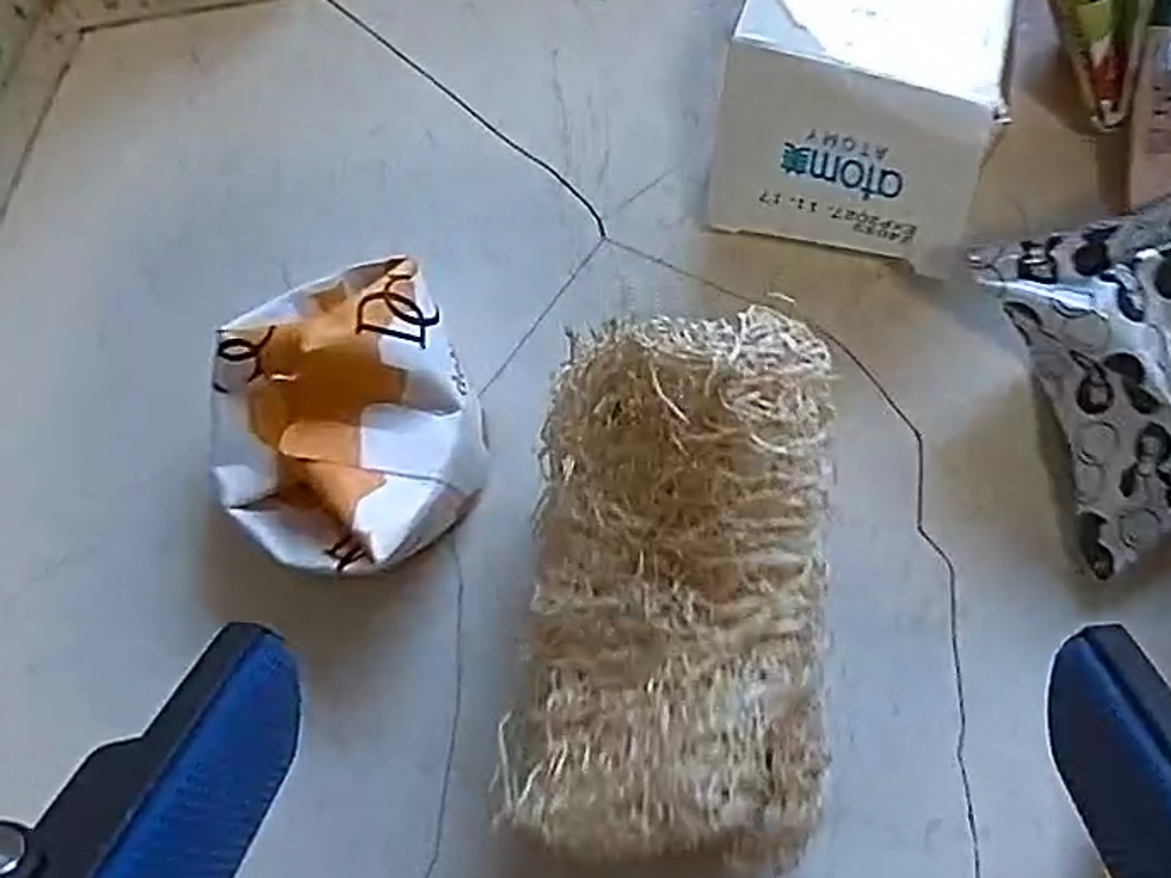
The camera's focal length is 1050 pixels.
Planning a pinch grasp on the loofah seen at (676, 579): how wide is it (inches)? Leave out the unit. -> 1.7
